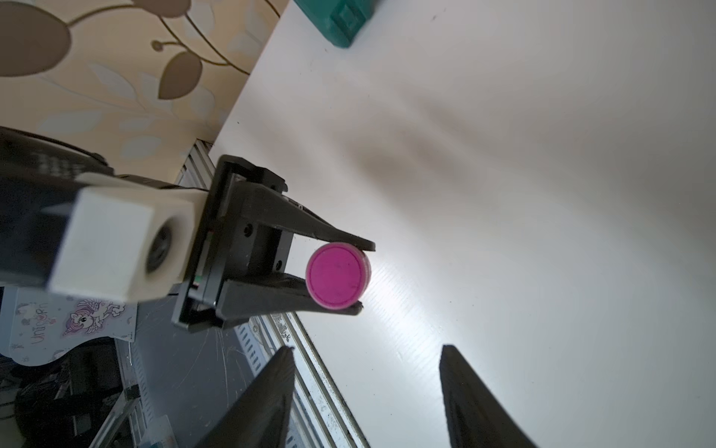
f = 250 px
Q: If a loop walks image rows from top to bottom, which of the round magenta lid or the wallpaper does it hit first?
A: the wallpaper
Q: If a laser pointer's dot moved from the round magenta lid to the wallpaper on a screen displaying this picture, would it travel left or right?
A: left
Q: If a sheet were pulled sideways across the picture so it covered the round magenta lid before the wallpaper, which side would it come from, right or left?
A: right
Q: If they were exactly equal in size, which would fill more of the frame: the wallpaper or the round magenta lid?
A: the round magenta lid
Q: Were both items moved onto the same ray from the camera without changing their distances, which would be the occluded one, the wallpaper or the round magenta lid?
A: the wallpaper
